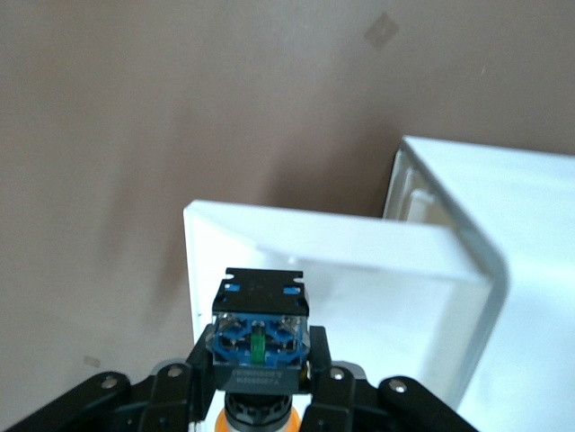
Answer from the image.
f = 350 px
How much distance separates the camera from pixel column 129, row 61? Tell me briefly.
The depth is 39.7 centimeters.

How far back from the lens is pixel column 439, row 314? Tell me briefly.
21.7 centimeters or so.

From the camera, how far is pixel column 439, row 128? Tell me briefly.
I'd say 39.3 centimeters.

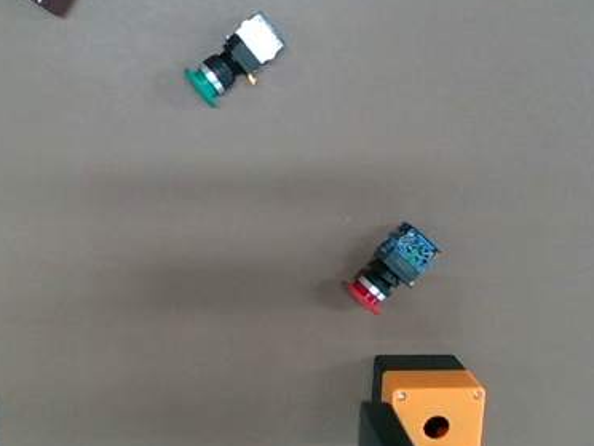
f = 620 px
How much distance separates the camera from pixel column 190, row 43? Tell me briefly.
The depth is 49.7 centimeters.

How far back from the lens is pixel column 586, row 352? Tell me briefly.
61.1 centimeters or so.

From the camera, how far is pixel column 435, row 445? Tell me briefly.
I'd say 54.3 centimeters.

